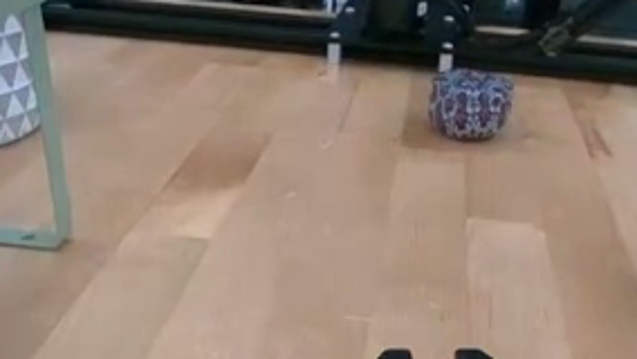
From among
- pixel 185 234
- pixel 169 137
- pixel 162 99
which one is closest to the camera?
pixel 185 234

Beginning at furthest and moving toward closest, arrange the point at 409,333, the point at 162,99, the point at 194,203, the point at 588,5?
1. the point at 588,5
2. the point at 162,99
3. the point at 194,203
4. the point at 409,333

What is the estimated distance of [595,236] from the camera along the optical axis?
0.434m

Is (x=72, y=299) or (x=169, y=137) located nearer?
(x=72, y=299)

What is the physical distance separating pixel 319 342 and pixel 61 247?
161 millimetres

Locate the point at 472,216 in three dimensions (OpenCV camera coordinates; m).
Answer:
(0.097, 0.024, 0.453)

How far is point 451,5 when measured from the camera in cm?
70.5

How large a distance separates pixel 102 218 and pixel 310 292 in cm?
14.2

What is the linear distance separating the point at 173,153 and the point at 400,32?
0.298m

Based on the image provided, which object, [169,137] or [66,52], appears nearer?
[169,137]

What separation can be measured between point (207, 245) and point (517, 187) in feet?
0.710

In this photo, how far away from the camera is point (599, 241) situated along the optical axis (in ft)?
1.416

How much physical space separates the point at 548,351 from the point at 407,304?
74 mm

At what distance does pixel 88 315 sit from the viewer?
13.74 inches

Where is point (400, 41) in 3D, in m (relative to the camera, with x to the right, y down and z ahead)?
(0.081, -0.133, 0.723)

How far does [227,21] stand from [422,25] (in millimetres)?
208

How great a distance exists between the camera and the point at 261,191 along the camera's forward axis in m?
0.474

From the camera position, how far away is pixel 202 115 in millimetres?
591

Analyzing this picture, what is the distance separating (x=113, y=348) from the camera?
327 millimetres

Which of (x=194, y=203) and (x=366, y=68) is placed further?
(x=366, y=68)

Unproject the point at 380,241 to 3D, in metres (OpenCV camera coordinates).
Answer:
(0.036, 0.036, 0.422)

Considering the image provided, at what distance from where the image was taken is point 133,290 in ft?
1.212

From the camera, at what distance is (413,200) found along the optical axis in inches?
18.47
